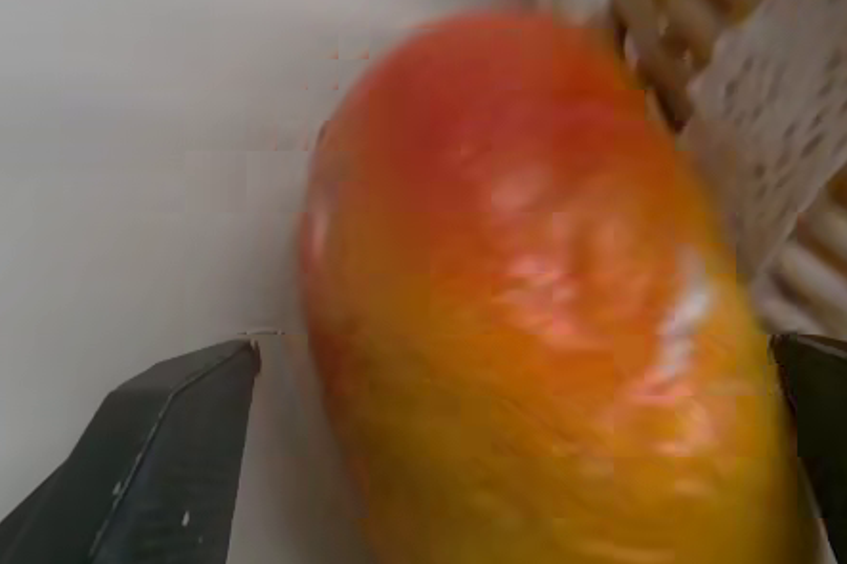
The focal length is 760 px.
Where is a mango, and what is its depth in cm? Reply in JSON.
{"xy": [555, 404], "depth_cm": 7.1}
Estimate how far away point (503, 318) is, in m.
0.07
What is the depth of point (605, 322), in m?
0.07
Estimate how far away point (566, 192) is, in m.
0.08
